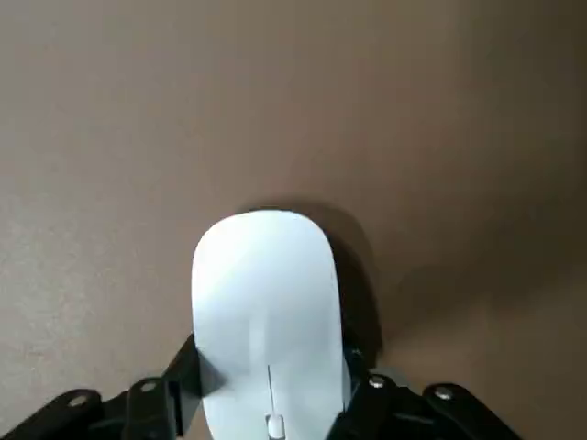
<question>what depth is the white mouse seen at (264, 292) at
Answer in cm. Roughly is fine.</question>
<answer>About 14 centimeters</answer>
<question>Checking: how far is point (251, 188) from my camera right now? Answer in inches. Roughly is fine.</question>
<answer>About 6 inches</answer>
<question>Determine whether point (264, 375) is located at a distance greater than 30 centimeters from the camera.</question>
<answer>No</answer>
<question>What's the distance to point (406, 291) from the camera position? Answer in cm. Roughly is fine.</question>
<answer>About 16 centimeters</answer>
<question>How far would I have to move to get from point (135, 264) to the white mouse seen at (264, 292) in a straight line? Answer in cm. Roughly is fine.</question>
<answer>About 6 centimeters</answer>
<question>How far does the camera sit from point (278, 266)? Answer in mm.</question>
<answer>About 139 millimeters</answer>
